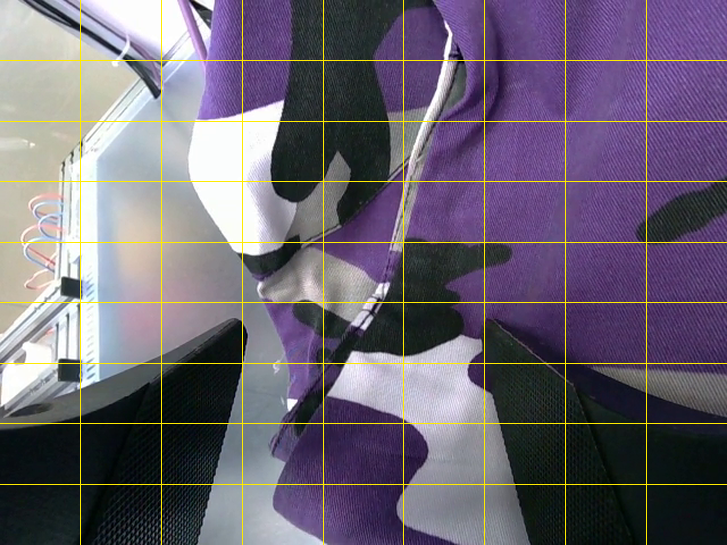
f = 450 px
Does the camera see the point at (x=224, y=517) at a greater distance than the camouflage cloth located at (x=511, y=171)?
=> yes
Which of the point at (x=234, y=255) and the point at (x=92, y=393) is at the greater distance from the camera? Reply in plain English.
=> The point at (x=234, y=255) is the farther one.
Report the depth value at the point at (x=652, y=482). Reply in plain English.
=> 6.3 cm, roughly.
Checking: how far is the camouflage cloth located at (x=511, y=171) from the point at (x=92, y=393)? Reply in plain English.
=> About 13.6 cm apart.
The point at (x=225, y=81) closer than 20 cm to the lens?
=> yes
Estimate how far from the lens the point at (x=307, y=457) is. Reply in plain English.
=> Around 14.2 cm.
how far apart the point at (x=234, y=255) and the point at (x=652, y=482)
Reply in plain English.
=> My estimate is 42.7 cm.
